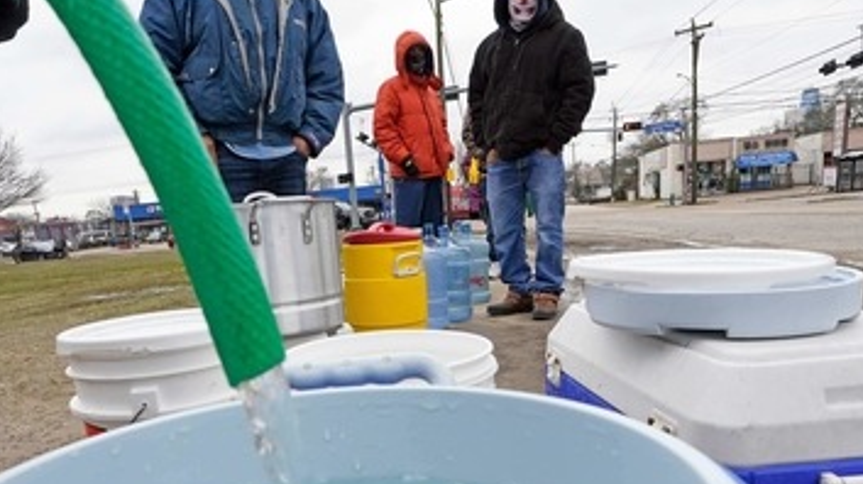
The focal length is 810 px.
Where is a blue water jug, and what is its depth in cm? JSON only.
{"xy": [455, 277], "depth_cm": 332.3}
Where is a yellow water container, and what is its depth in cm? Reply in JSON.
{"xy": [382, 277], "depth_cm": 247.1}
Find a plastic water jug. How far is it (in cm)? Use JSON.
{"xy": [436, 279], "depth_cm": 316.2}
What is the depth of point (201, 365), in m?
1.482
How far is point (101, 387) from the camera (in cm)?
149.4
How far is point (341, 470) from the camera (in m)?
1.111
